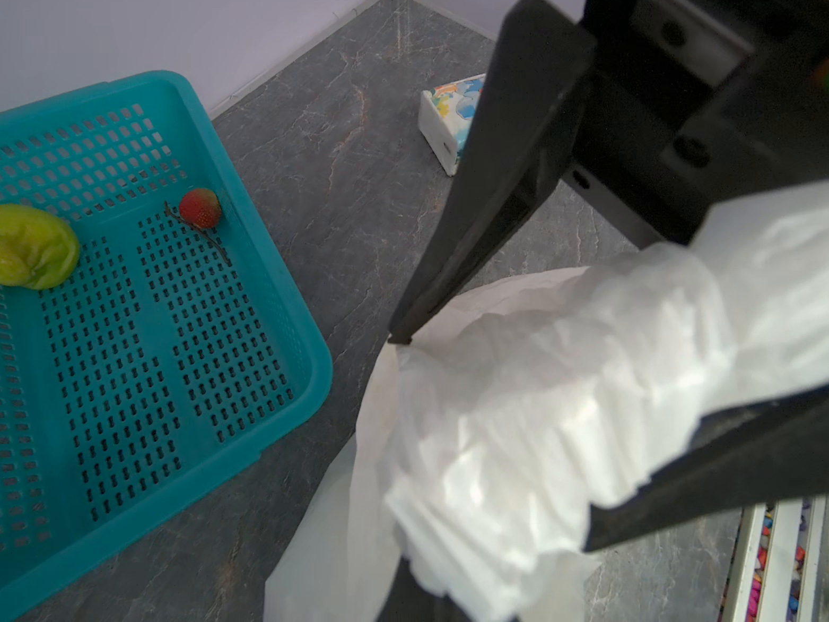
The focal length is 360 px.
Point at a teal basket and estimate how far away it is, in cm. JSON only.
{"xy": [109, 390], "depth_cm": 32.1}
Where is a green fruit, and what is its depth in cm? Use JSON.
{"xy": [17, 242], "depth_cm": 30.6}
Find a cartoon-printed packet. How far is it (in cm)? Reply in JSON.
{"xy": [448, 103], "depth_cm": 41.8}
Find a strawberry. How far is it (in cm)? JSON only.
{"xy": [201, 207], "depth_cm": 36.7}
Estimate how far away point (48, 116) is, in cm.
31.5
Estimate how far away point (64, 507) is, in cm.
28.1
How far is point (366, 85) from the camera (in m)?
0.509
